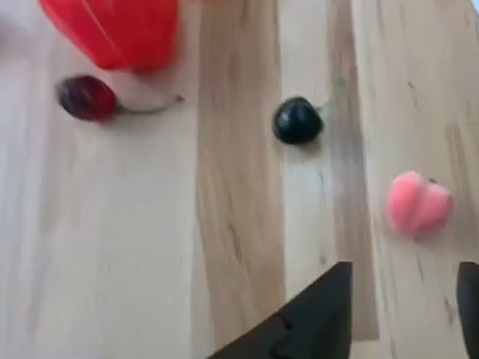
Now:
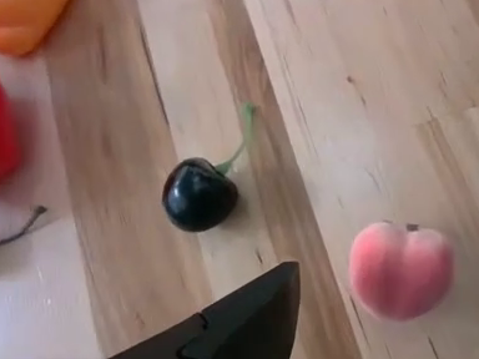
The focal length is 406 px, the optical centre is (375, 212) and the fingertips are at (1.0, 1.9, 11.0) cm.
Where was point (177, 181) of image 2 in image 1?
[287, 108]
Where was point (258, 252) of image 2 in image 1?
[321, 173]
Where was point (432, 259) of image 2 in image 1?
[441, 204]
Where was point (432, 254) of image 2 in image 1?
[442, 201]
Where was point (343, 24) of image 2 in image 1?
[414, 48]
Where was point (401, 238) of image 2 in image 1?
[425, 185]
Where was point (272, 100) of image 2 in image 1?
[355, 80]
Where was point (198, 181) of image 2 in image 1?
[302, 112]
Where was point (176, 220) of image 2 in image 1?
[278, 132]
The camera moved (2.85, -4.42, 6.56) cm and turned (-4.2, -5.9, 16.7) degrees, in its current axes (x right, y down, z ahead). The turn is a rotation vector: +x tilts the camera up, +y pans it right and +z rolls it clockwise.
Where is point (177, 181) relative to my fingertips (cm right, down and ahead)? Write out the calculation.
In image 1: (287, 108)
Lens distortion: small
Corrected for the turn = (287, 108) rotated by (4.2, 5.9, -16.7) degrees = (298, 102)
Parallax in x = 298 - 177 = 121 px
Pixels from centre = 298 - 375 = -77 px
Depth = (focal length * move right - pixels from centre * move ahead) / parallax = (406 * 2.85 - (-77) * 6.56) / 121 = (1157.1 - (-505.12)) / 121 = 1662.22 / 121 = 13.7 cm
Right of the camera = (x - centre x) * depth / focal length = (177 - 375) * 13.7 / 406 = -6.7 cm
Down from the camera = (y - centre y) * depth / focal length = (181 - 212) * 13.7 / 406 = -1.0 cm
From the fingertips = (right, down, depth) - fingertips = (-6.7, -1.0, 13.7) - (1.0, 1.9, 11.0) = (-7.7, -2.9, 2.7) cm
Is that point where the fingertips would close? no
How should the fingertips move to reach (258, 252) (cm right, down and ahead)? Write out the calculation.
In image 1: (321, 173)
Lens distortion: small
Corrected for the turn = (321, 173) rotated by (4.2, 5.9, -16.7) degrees = (349, 155)
Parallax in y = 155 - 252 = -97 px
Pixels from centre = 155 - 212 = -57 px
Depth = (focal length * move down - pixels from centre * move ahead) / parallax = (406 * (-4.42) - (-57) * 6.56) / (-97) = (-1794.52 - (-373.92)) / (-97) = -1420.6 / (-97) = 14.6 cm
Right of the camera = (x - centre x) * depth / focal length = (258 - 375) * 14.6 / 406 = -4.2 cm
Down from the camera = (y - centre y) * depth / focal length = (252 - 212) * 14.6 / 406 = 1.4 cm
From the fingertips = (right, down, depth) - fingertips = (-4.2, 1.4, 14.6) - (1.0, 1.9, 11.0) = (-5.2, -0.5, 3.6) cm
Is that point where the fingertips would close? no
